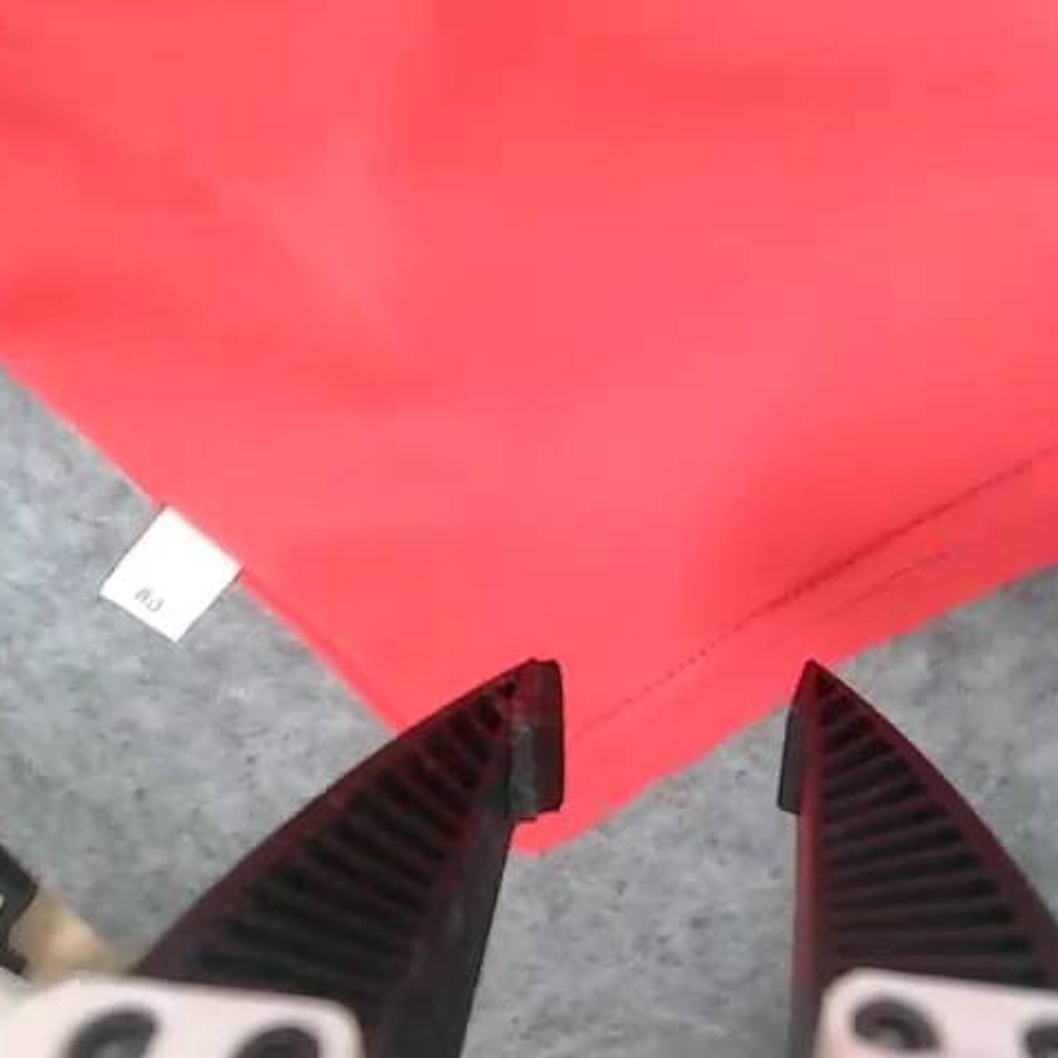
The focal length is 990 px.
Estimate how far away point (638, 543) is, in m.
0.175
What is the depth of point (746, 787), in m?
0.198
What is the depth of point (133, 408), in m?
0.166
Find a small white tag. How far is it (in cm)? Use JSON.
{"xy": [170, 578], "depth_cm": 18.0}
